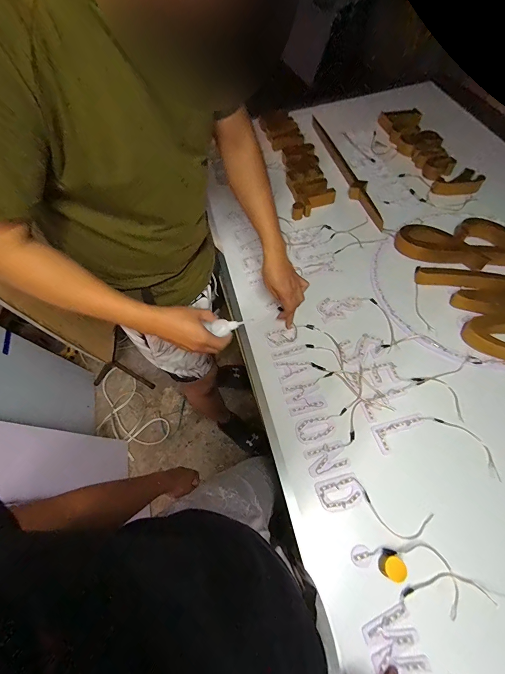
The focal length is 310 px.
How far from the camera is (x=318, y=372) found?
709 millimetres

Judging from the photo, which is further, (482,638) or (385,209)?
(385,209)

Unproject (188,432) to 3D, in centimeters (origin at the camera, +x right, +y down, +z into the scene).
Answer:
(-29.8, 44.4, 146.5)

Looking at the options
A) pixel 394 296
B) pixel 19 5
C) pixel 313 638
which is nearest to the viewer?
pixel 19 5

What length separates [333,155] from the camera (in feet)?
3.537

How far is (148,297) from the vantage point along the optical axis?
70.0 centimetres

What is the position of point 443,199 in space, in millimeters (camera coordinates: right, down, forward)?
(585, -422, 964)

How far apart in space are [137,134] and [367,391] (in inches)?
24.47

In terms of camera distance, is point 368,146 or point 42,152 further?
point 368,146

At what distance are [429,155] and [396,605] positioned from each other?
121.1 centimetres

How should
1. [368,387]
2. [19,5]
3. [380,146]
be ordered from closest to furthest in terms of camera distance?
[19,5], [368,387], [380,146]

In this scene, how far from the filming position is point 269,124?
3.834 feet

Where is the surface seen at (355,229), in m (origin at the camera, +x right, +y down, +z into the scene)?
(0.300, -0.313, 0.921)

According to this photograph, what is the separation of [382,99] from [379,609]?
5.086 feet

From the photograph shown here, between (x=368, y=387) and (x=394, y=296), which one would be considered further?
(x=394, y=296)

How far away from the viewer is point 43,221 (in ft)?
1.676

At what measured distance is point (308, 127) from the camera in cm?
114.8

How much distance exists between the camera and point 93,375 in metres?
1.636

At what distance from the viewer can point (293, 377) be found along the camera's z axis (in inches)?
28.04

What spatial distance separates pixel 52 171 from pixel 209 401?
4.020 feet

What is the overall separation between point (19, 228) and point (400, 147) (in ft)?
3.884

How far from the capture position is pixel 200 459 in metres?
1.397

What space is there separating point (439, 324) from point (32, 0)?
835 millimetres
